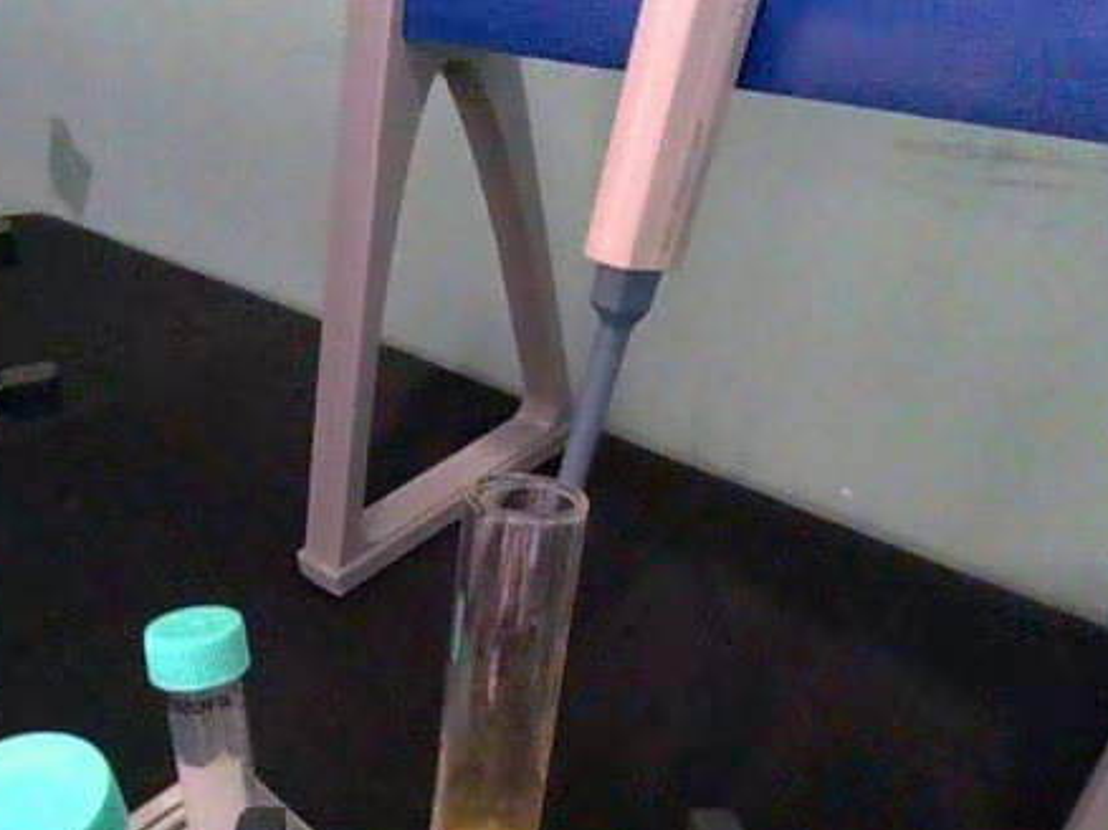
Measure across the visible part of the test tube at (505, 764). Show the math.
Actual size ≈ 1.8 cm
Edge pixels: (439, 755), (547, 771)
Apparent size = √((547 − 439)² + (771 − 755)²) = 109 px
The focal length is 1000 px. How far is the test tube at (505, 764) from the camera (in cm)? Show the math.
Depth = focal length × actual size / apparent size = 1000 × 1.8 / 109 = 16.5 cm
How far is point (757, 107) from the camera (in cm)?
38.1
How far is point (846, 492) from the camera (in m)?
0.432
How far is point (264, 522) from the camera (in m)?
0.455
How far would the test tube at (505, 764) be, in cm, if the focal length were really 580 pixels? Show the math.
Depth = focal length × actual size / apparent size = 580 × 1.8 / 109 = 9.6 cm
